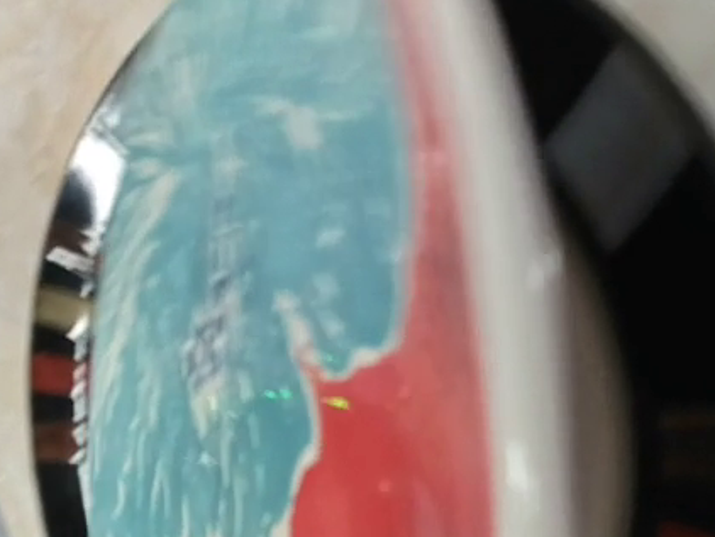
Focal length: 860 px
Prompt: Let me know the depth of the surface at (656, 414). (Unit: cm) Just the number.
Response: 13.9

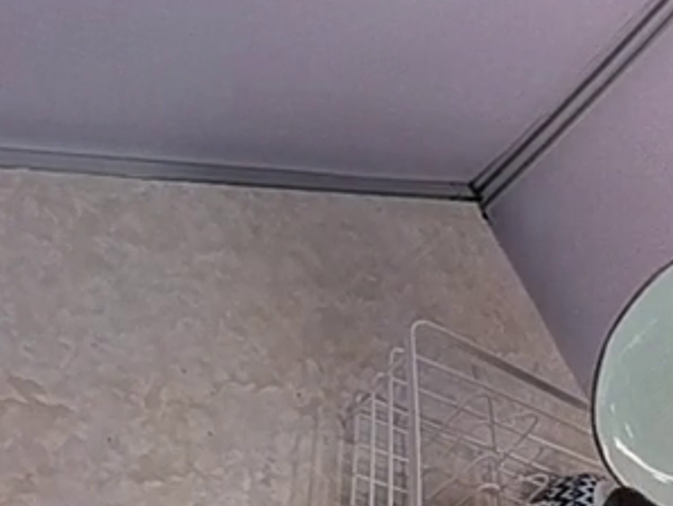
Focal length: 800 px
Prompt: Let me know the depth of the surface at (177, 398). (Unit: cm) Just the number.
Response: 59.3

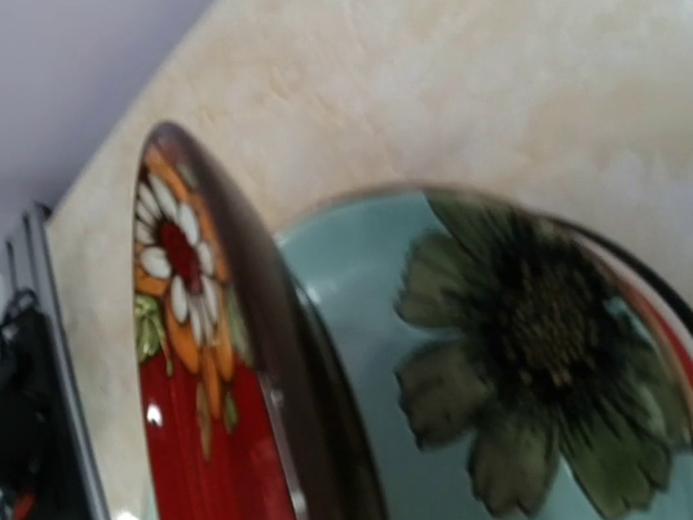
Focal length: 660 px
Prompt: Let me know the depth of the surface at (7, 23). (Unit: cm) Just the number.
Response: 42.0

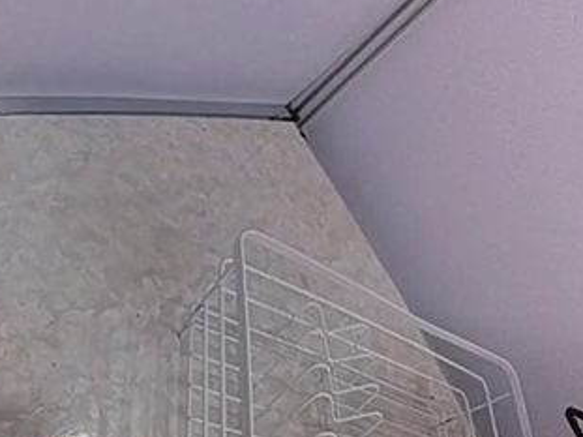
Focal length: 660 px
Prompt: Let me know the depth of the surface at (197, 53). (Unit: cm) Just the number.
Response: 75.7

